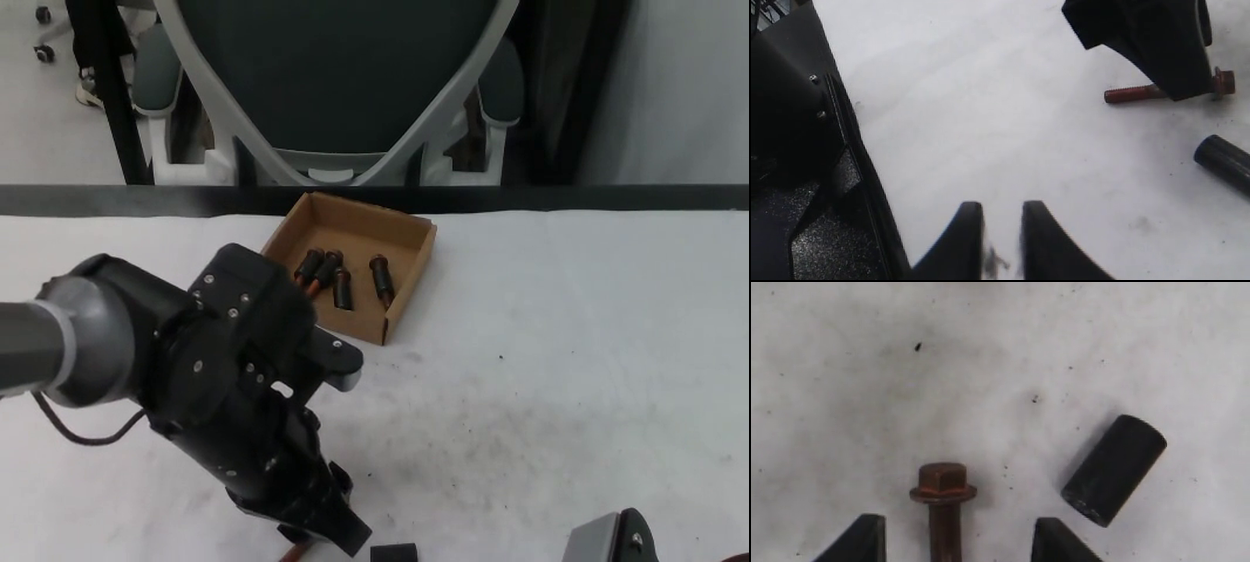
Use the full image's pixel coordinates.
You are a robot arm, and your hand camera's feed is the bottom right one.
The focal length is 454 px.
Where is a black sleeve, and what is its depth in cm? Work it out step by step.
Pixel: (1114, 469)
Edge pixels: (1080, 513), (1147, 423)
Span in pixels = sqrt((1147 - 1080)**2 + (513 - 423)**2) = 112 px
True span ~ 3.6 cm
Distance = focal length * true span / span in pixels = 454 * 3.6 / 112 = 14.6 cm
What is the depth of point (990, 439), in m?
0.148
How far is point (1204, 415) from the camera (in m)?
0.167
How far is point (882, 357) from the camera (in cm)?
14.0
